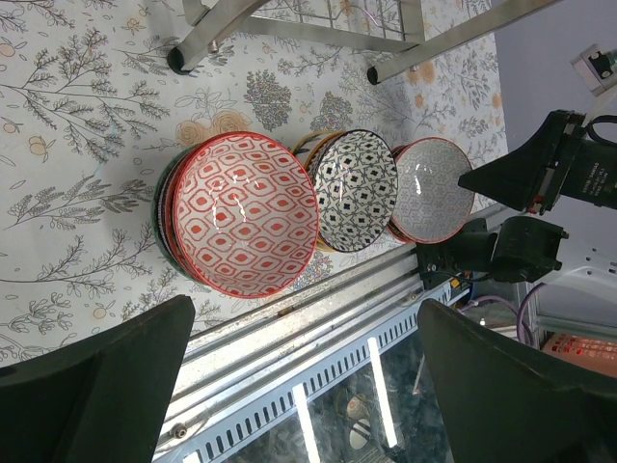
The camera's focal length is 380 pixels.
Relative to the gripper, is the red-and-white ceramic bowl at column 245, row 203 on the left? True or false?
true
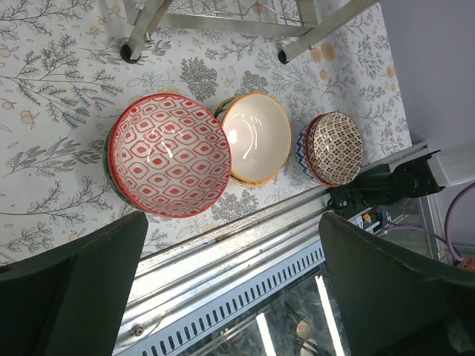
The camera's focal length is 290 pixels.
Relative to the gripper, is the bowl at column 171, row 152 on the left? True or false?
true
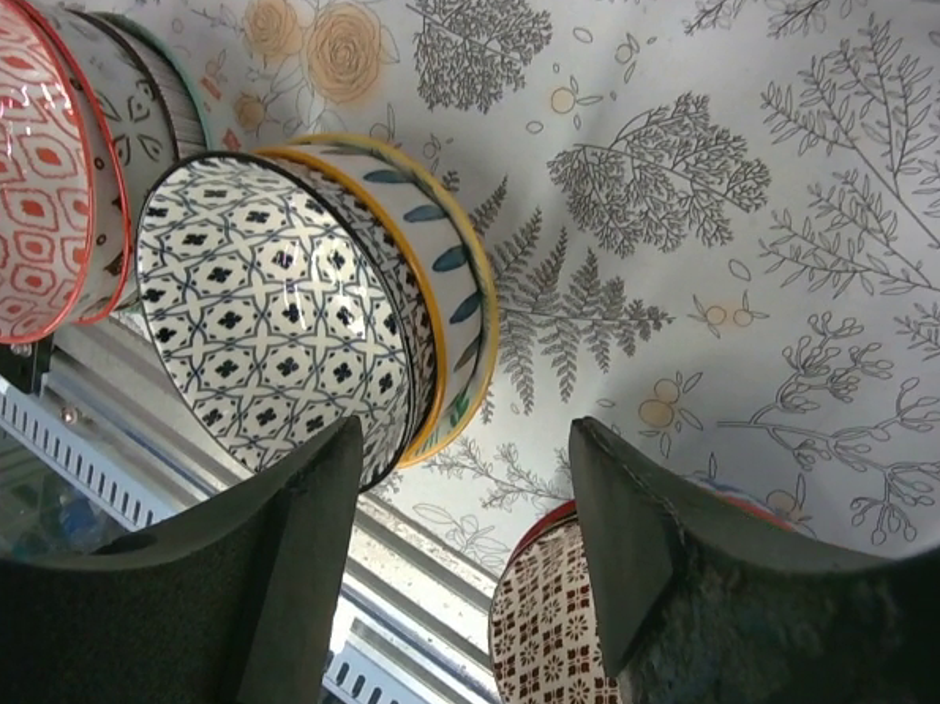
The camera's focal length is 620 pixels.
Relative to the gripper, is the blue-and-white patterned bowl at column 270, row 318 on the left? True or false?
true
